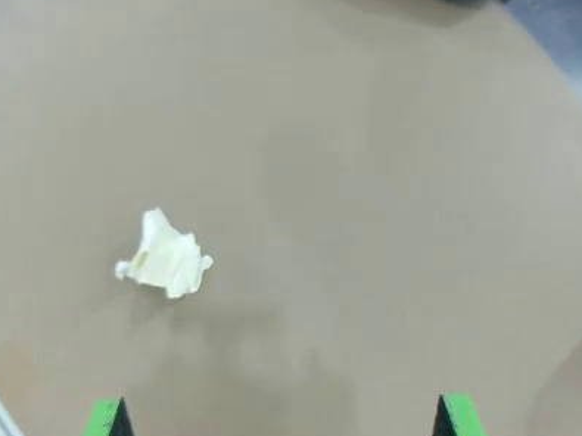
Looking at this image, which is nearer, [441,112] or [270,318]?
[270,318]

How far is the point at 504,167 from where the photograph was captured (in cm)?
45.0

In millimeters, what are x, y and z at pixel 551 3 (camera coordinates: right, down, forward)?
(912, -771, 1636)

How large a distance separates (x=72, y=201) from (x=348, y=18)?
291mm

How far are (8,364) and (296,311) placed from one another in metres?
0.229

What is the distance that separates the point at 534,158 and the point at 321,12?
236mm

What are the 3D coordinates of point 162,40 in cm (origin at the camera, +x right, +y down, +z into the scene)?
(-11.2, -15.7, 44.6)

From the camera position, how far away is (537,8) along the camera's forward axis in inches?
63.71

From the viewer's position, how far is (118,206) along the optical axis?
0.403 meters

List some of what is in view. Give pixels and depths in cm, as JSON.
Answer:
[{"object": "paper wad", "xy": [164, 258], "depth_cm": 38.5}]

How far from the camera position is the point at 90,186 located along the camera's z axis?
0.405 m

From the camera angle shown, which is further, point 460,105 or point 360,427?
point 460,105

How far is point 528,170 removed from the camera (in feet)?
1.484

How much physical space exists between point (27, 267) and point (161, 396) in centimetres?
14.6

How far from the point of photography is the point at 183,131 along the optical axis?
0.425 metres

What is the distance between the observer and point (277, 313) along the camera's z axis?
396 millimetres

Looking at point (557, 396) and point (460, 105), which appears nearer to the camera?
point (557, 396)

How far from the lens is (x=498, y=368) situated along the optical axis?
402 millimetres
